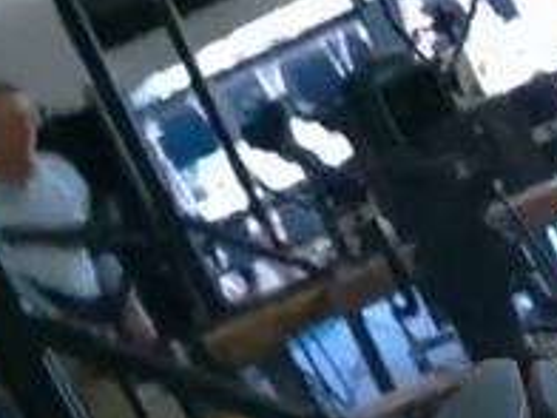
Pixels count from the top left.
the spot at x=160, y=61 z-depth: 334.6 centimeters.
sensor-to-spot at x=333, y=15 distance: 407.5 centimeters.
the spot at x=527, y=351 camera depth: 73.5 centimeters.
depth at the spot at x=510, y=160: 58.3 centimeters.
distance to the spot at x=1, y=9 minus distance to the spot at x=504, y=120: 250.6 centimeters.
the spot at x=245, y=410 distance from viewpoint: 80.2 centimeters.
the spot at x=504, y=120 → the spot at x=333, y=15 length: 356.3 centimeters.
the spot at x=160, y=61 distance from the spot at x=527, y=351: 274.7 centimeters.
